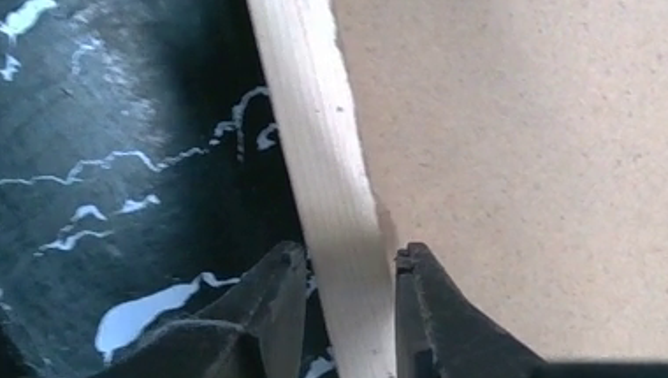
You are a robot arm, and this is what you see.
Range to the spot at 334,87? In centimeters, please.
14.4
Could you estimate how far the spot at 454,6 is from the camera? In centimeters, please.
14.6
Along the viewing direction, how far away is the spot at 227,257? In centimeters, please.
17.0
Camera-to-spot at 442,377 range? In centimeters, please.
8.0
